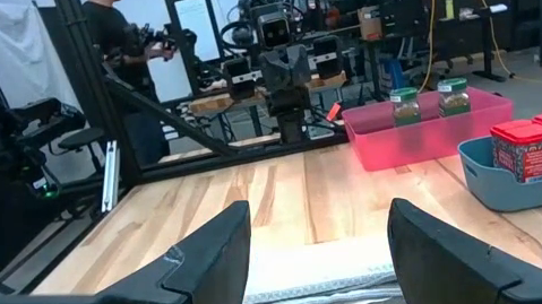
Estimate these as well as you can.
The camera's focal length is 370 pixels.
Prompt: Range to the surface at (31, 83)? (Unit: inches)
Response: Roughly 132.6 inches.

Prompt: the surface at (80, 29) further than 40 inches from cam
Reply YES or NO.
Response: NO

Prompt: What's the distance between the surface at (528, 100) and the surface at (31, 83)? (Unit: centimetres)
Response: Around 446.1 centimetres.

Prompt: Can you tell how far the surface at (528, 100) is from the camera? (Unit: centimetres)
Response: 318.9 centimetres.

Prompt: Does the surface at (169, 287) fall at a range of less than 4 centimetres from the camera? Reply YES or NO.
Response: NO

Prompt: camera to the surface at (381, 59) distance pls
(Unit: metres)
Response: 4.129 metres, roughly.

